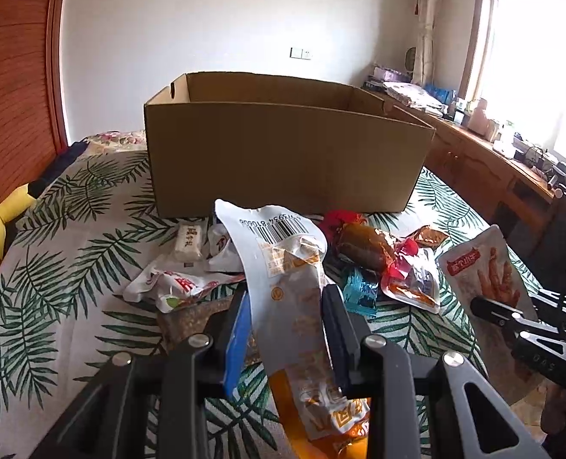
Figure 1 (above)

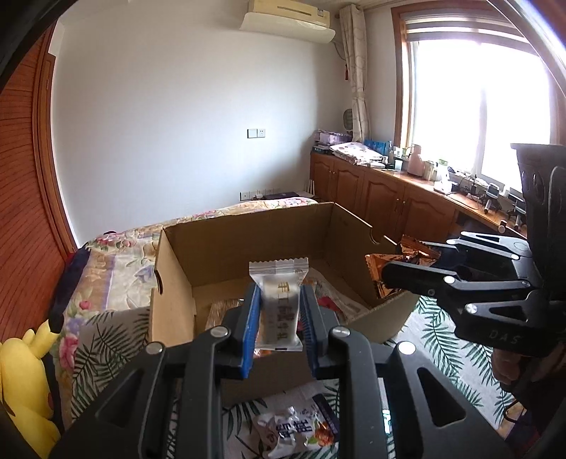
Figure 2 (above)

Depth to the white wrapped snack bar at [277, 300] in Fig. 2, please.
about 11.5 cm
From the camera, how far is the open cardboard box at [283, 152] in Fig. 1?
about 23.2 cm
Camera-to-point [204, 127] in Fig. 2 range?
about 157.7 cm
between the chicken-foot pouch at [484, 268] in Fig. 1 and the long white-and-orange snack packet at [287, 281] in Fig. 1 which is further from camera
the chicken-foot pouch
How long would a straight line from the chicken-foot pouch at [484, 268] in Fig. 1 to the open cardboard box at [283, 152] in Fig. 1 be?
about 21.3 cm
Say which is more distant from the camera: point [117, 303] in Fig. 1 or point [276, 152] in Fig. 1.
point [276, 152] in Fig. 1
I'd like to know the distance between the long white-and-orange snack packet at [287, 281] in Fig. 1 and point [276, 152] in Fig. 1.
about 14.7 cm
